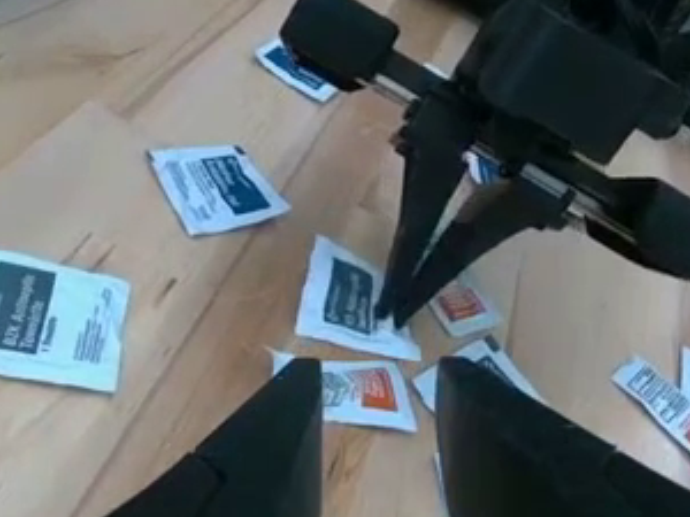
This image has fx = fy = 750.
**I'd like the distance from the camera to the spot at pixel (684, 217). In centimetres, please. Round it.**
29 cm

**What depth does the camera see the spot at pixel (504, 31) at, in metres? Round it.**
0.27 m

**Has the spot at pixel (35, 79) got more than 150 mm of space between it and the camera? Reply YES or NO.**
YES

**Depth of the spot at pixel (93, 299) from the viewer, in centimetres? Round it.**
26 cm

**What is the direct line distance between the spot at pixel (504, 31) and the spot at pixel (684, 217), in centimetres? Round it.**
10 cm

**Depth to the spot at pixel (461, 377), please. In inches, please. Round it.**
4 in

